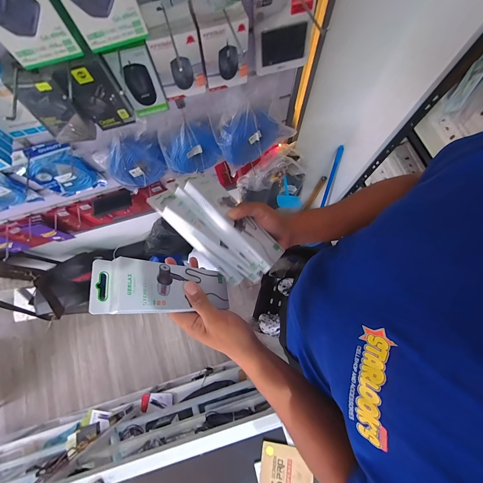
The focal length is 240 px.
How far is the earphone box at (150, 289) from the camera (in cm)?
32.5
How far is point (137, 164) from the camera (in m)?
0.684
